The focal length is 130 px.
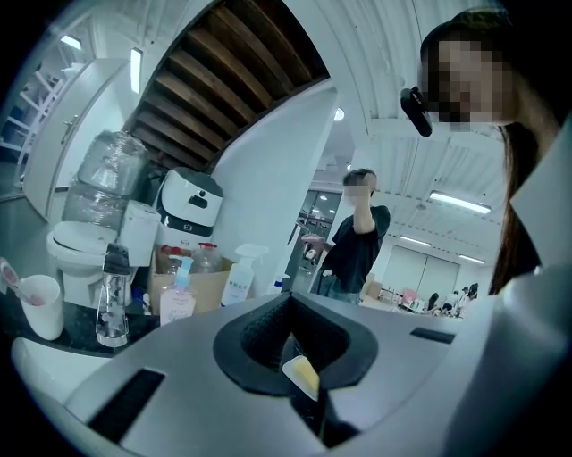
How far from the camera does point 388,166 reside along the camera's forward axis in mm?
1965

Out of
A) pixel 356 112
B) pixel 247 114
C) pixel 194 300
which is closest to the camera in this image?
pixel 194 300

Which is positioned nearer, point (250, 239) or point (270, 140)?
point (250, 239)

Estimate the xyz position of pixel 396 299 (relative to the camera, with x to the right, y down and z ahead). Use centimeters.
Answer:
(415.1, 275.6, 393.4)

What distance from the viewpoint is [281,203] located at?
3.117 ft

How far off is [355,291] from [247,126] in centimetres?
197.8

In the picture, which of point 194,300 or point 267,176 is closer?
point 194,300

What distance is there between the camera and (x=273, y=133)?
1319 millimetres

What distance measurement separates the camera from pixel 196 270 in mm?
869

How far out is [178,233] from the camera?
90.4cm

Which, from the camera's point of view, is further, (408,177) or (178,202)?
(408,177)

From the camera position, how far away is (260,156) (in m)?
1.291

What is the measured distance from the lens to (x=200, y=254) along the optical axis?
36.83 inches

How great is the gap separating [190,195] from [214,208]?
0.841 ft

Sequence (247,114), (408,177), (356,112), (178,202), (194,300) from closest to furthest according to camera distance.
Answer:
(194,300) < (178,202) < (356,112) < (247,114) < (408,177)

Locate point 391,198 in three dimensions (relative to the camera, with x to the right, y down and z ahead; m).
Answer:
(2.512, -0.692, 2.729)

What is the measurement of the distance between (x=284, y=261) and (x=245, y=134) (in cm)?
190.4

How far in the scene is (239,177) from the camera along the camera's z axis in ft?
4.599

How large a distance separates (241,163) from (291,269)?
136.6cm

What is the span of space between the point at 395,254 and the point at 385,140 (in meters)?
5.326

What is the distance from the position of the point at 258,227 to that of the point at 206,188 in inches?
23.17

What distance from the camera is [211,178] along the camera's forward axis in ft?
3.545

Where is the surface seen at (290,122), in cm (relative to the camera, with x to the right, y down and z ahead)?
(3.9, -109.9, 120.5)
